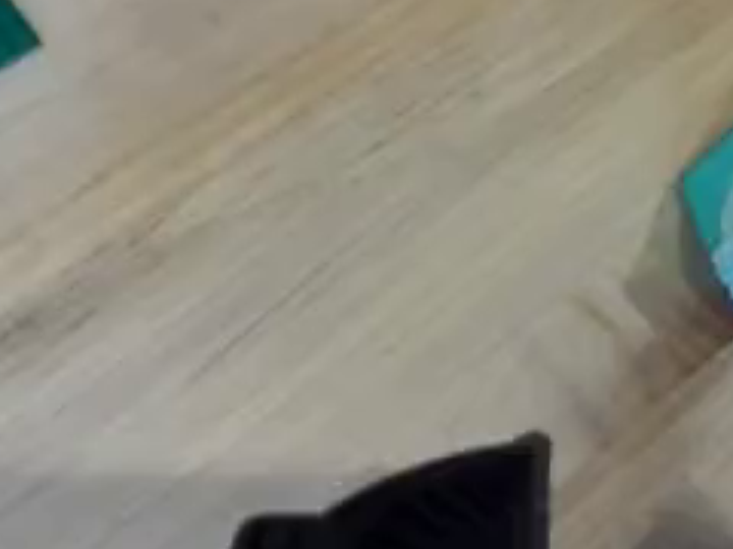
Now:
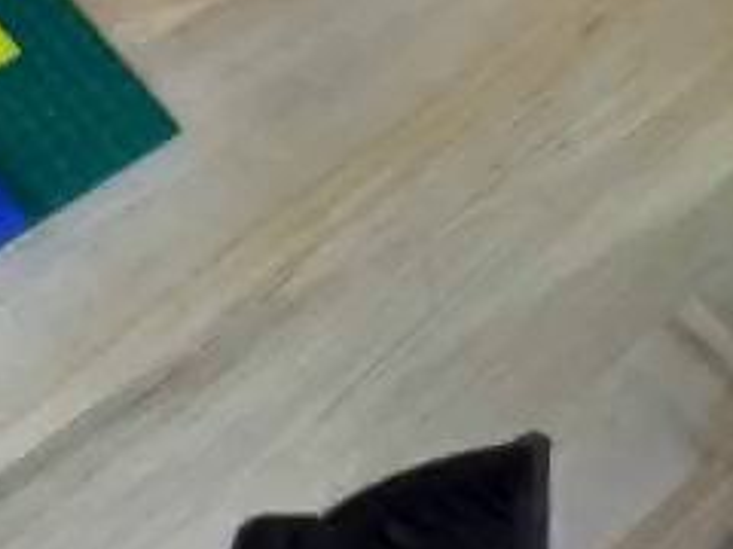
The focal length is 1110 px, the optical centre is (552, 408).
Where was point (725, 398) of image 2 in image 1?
[627, 380]
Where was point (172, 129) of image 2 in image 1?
[31, 42]
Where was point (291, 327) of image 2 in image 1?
[162, 277]
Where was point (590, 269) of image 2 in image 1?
[495, 234]
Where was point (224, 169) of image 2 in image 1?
[91, 92]
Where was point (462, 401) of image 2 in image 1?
[349, 369]
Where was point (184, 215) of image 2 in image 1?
[43, 141]
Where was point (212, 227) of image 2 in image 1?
[75, 157]
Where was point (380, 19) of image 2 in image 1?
out of view
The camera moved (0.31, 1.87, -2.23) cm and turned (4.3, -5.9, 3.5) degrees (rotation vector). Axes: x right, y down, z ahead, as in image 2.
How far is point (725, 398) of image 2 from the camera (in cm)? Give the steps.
In image 1: (627, 380)
Lens distortion: small
Corrected for the turn = (627, 380) rotated by (-4.3, 5.9, -3.5) degrees = (744, 455)
Shift in y = 455 − 398 = 57 px
Pixels from centre = 455 − 408 = 47 px
Depth = (focal length × move down − pixels from centre × move ahead) / shift = (1110 × 1.87 − 47 × (-2.23)) / 57 = (2075.7 − (-104.81)) / 57 = 2180.51 / 57 = 38.3 cm
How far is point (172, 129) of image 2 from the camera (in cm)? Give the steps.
In image 1: (31, 42)
Lens distortion: small
Corrected for the turn = (31, 42) rotated by (-4.3, 5.9, -3.5) degrees = (156, 172)
Shift in y = 172 − 129 = 43 px
Pixels from centre = 172 − 408 = -236 px
Depth = (focal length × move down − pixels from centre × move ahead) / shift = (1110 × 1.87 − (-236) × (-2.23)) / 43 = (2075.7 − 526.28) / 43 = 1549.42 / 43 = 36.0 cm
